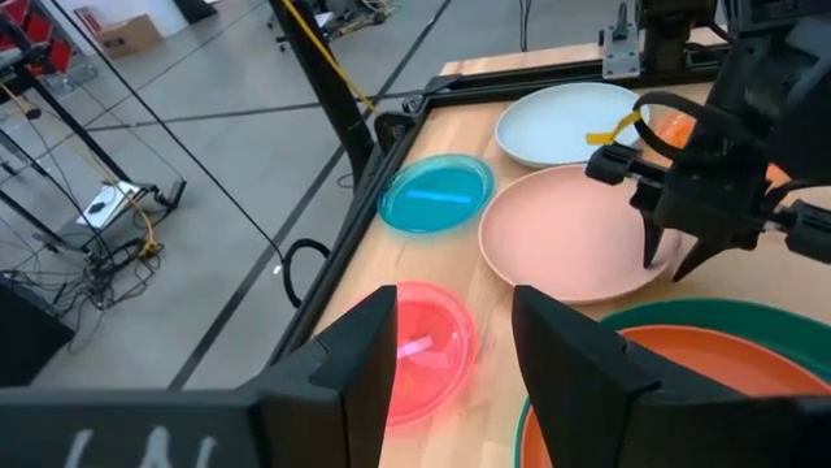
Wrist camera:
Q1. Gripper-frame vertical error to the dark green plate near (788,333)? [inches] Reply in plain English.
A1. The TCP, moving up or down in the gripper's frame to center on the dark green plate near (788,333), needs to go 4.3 inches down.

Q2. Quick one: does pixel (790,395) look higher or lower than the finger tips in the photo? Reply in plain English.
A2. Pixel (790,395) is lower in the photo.

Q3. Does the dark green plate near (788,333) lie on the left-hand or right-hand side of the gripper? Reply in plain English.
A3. To center on the dark green plate near (788,333), the arm must translate right.

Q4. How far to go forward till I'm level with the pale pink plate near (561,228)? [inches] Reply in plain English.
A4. The forward offset of the pale pink plate near (561,228) from the gripper's fingertips along the tool axis is 14.0 inches.

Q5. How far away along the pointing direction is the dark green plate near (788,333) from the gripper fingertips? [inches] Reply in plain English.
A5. Depth-wise, along the approach, the dark green plate near (788,333) lies in front of the fingers by 6.3 inches.

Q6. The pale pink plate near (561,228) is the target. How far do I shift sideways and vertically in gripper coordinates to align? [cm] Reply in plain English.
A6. The sideways and vertical offset from the gripper's axis to the pale pink plate near (561,228) is 15.0 centimeters to the right and 9.7 centimeters down.

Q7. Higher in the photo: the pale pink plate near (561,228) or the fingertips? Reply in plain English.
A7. In the photo, the pale pink plate near (561,228) appears higher than the fingertips.

